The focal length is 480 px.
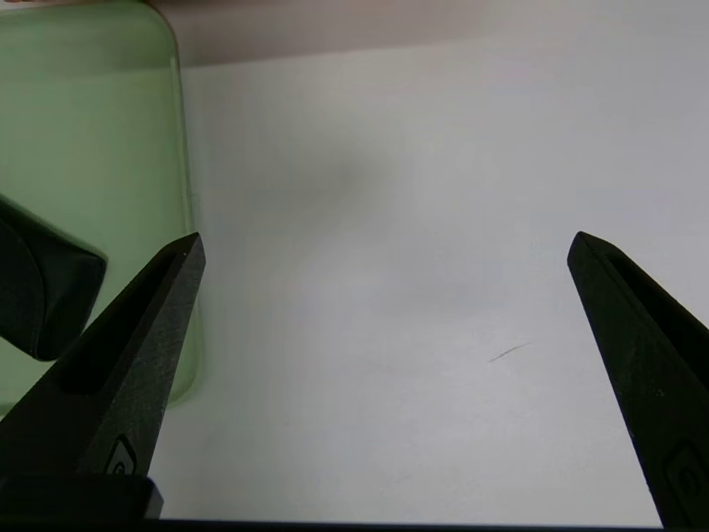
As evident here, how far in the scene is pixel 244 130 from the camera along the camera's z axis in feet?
1.04

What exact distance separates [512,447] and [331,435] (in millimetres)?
120

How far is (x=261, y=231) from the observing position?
0.32 meters

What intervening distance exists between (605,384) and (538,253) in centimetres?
9.7

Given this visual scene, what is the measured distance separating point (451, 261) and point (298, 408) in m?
0.14

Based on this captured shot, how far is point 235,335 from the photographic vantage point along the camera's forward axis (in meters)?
0.32

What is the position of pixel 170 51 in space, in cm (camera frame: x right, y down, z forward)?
(-12.1, -14.2, 31.3)

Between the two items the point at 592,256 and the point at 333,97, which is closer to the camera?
the point at 592,256

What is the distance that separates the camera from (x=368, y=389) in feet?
1.05

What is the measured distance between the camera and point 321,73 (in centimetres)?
31.3

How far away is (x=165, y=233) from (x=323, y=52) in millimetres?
159

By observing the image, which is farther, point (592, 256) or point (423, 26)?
point (423, 26)

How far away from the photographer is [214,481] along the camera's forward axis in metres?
0.32

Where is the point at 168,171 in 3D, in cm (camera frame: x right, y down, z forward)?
(-12.4, -6.3, 31.6)

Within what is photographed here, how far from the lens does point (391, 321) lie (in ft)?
1.04

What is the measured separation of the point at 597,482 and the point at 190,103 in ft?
1.21

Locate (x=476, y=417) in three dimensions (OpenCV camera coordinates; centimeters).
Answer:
(8.1, 10.0, 31.7)

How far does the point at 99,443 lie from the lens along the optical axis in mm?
65

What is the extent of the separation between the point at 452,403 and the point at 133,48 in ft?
1.04

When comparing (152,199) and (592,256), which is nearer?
(592,256)

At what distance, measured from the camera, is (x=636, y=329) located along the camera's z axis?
0.09 meters
